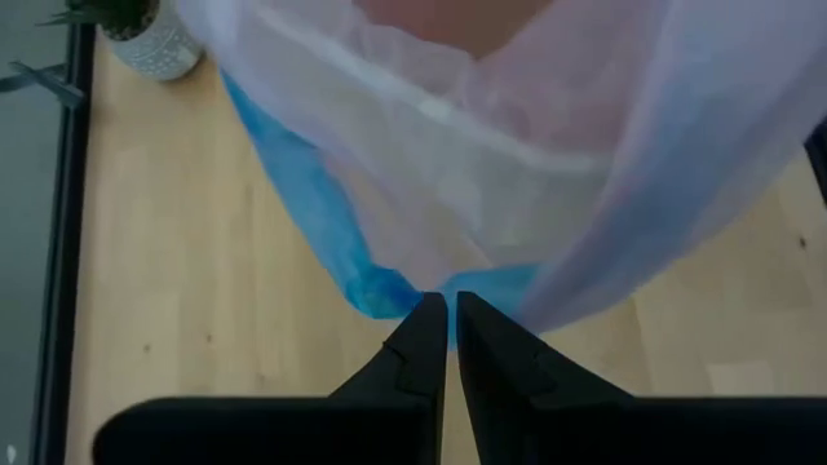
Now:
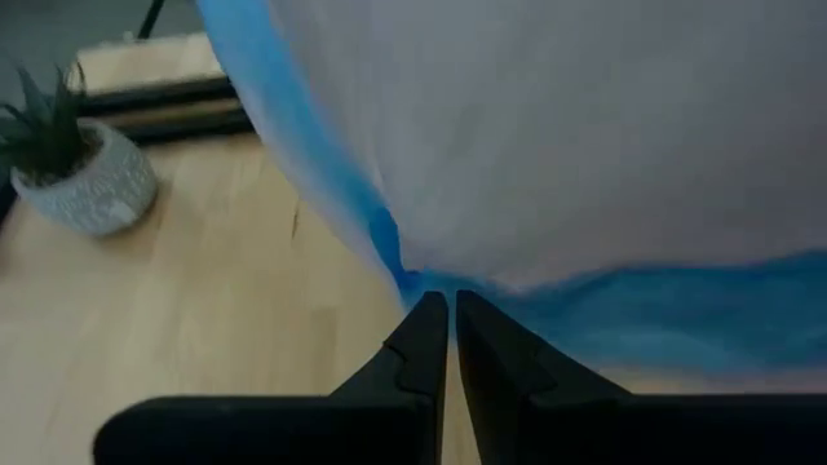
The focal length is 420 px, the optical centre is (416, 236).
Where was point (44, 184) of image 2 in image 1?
[126, 36]
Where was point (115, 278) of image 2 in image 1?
[192, 111]
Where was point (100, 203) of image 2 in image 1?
[169, 49]
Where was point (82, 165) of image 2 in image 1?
[150, 17]
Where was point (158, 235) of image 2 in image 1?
[215, 76]
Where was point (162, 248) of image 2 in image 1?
[221, 85]
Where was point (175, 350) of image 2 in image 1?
[252, 155]
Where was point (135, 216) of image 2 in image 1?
[195, 60]
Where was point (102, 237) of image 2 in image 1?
[168, 82]
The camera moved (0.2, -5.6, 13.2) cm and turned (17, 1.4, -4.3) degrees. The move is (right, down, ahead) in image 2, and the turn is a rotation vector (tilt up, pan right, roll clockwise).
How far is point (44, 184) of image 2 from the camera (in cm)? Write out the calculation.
Match in image 1: (126, 36)
Lens distortion: small
With the camera's turn undone = (126, 36) rotated by (-17, -1.4, 4.3) degrees = (149, 152)
Shift in x = 149 - 44 = 105 px
Pixels from centre = 149 - 416 = -267 px
Depth = (focal length * move right - pixels from centre * move ahead) / shift = (420 * 0.2 - (-267) * 13.2) / 105 = (84 - (-3524.4)) / 105 = 3608.4 / 105 = 34.4 cm
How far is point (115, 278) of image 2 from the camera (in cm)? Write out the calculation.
Match in image 1: (192, 111)
Lens distortion: small
With the camera's turn undone = (192, 111) rotated by (-17, -1.4, 4.3) degrees = (195, 222)
Shift in x = 195 - 115 = 80 px
Pixels from centre = 195 - 416 = -221 px
Depth = (focal length * move right - pixels from centre * move ahead) / shift = (420 * 0.2 - (-221) * 13.2) / 80 = (84 - (-2917.2)) / 80 = 3001.2 / 80 = 37.5 cm
